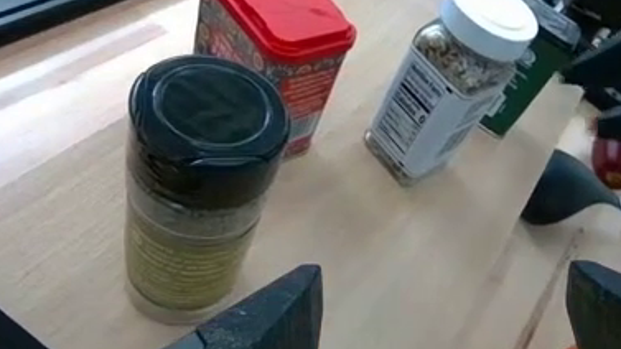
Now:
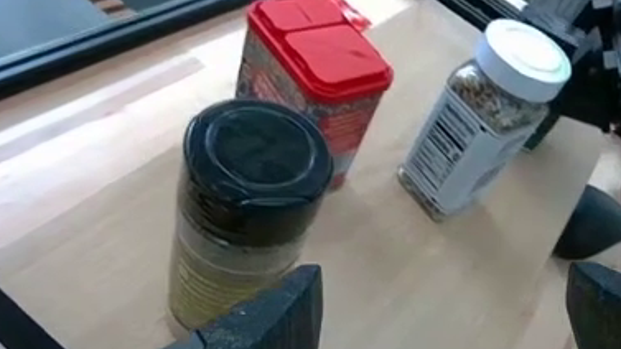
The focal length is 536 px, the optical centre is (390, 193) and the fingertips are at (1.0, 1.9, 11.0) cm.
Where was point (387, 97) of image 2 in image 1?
[351, 58]
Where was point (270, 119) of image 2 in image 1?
[223, 76]
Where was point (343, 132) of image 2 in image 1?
[305, 94]
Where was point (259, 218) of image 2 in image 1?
[214, 180]
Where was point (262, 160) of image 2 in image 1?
[215, 119]
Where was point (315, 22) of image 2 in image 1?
out of view
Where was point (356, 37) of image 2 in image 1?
out of view
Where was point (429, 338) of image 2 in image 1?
[397, 303]
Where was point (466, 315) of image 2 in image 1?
[435, 280]
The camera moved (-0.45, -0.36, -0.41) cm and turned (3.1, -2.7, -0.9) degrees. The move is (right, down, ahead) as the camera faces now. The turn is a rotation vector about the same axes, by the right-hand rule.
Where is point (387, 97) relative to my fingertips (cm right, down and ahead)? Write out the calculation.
Match in image 1: (351, 58)
Lens distortion: small
Corrected for the turn = (351, 58) rotated by (-3.1, 2.7, 0.9) degrees = (379, 88)
Disparity in y = 88 - 97 = -9 px, too small to triangulate
Estimated depth ≈ 35.7 cm
Right of the camera = (x - centre x) × depth / focal length = (387 - 390) × 35.7 / 536 = -0.2 cm
Down from the camera = (y - centre y) × depth / focal length = (97 - 193) × 35.7 / 536 = -6.4 cm
Offset = (right, down, depth) - fingertips = (-0.2, -6.4, 35.7) - (1.0, 1.9, 11.0) = (-1.2, -8.3, 24.7) cm
Would closing now pinch that exact spot? no
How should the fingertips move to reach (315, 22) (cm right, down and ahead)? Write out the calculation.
Match in image 1: out of view, so can't triangulate
Estimated depth ≈ 24.3 cm
Right of the camera = (x - centre x) × depth / focal length = (315 - 390) × 24.3 / 536 = -3.4 cm
Down from the camera = (y - centre y) × depth / focal length = (22 - 193) × 24.3 / 536 = -7.8 cm
Offset = (right, down, depth) - fingertips = (-3.4, -7.8, 24.3) - (1.0, 1.9, 11.0) = (-4.4, -9.7, 13.3) cm
Would closing now pinch that exact spot? no
